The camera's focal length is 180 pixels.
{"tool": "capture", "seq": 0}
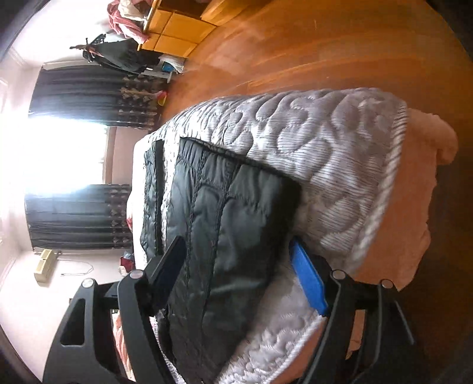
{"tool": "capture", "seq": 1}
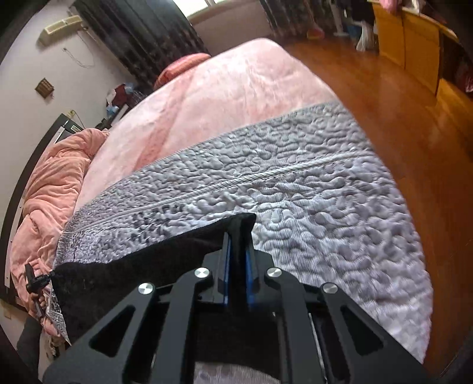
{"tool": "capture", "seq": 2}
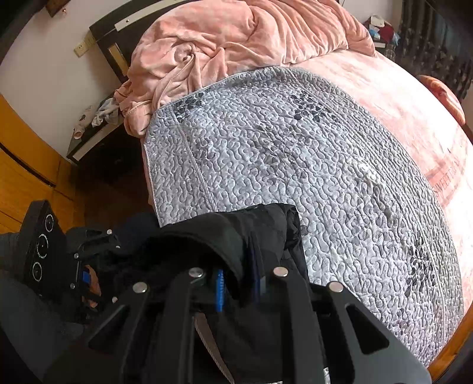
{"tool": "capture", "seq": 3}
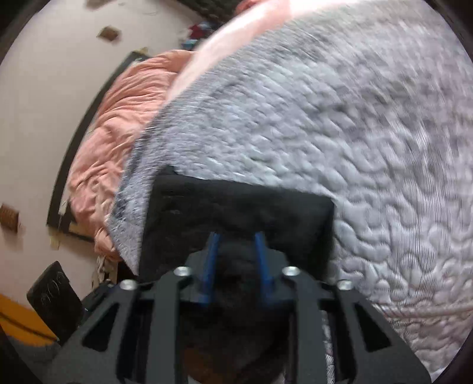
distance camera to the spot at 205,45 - 3 feet
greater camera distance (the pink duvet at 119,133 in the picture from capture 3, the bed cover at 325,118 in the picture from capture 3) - the pink duvet
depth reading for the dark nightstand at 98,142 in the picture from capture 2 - 3 feet
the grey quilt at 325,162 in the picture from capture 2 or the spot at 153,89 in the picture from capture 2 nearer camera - the grey quilt at 325,162 in the picture from capture 2
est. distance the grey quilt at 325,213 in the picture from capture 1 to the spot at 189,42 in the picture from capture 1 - 9 feet
